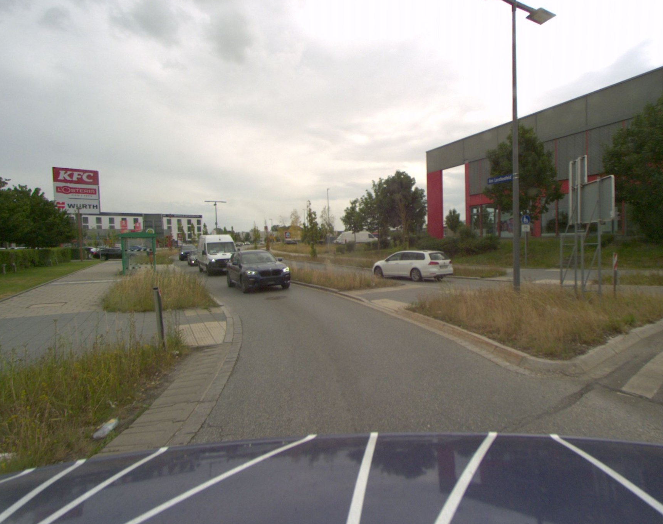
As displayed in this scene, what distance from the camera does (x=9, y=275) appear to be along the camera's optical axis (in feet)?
73.7

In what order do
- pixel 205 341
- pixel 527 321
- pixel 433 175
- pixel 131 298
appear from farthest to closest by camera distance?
pixel 433 175 > pixel 131 298 > pixel 205 341 > pixel 527 321

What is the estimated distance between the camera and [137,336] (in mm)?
8227

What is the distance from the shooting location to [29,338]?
8265 mm

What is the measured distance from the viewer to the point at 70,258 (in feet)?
131

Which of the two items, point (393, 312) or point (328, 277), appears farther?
point (328, 277)

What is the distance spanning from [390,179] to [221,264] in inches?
707

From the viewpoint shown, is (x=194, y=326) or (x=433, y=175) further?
(x=433, y=175)

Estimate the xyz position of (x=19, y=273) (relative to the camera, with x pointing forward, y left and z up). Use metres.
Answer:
(24.01, 18.64, -0.68)

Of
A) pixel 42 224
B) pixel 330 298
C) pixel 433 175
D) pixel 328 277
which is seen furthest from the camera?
pixel 433 175

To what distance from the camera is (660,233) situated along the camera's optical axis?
58.3 ft

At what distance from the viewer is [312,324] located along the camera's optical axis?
844 cm

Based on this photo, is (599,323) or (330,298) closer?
(599,323)

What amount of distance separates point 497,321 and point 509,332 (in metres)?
0.69

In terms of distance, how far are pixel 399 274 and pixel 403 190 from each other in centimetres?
1698

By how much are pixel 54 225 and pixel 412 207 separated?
3004 cm

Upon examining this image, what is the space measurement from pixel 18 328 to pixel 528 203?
25039 millimetres

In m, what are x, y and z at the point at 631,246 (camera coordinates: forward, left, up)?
(19.39, -18.57, 0.94)

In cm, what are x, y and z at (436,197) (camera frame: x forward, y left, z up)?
(3961, -1255, 748)

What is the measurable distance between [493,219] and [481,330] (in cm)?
3744

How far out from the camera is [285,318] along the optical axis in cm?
955

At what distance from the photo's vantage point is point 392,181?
1274 inches

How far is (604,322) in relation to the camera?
19.7 ft
